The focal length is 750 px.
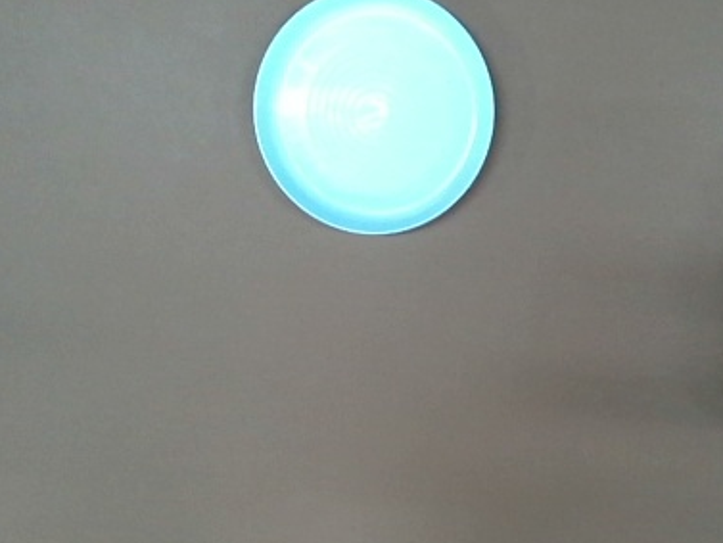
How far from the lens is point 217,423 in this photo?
652 millimetres

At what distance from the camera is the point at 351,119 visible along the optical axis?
59.2cm

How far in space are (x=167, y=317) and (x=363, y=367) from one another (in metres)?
0.170

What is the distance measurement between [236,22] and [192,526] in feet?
1.410

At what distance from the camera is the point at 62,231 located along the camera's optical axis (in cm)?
64.8

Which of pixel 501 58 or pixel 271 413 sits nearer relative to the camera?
pixel 501 58

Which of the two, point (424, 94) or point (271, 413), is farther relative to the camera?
point (271, 413)

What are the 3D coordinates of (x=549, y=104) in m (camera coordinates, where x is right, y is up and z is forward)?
(0.147, 0.130, 0.575)

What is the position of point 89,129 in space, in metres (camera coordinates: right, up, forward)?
(-0.216, 0.113, 0.632)

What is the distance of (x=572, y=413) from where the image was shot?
60.5 cm

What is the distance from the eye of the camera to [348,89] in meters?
0.589

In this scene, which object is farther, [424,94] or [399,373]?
[399,373]

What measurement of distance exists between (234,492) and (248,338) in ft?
0.460

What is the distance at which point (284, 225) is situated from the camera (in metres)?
0.619

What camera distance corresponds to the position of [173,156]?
0.625m

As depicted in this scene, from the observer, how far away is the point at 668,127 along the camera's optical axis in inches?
22.17

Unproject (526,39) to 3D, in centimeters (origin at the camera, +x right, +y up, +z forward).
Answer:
(12.7, 17.8, 57.1)

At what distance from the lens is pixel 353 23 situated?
0.581m

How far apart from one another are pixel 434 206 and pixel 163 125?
226 millimetres

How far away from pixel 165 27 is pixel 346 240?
216mm

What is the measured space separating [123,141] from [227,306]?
0.509 feet
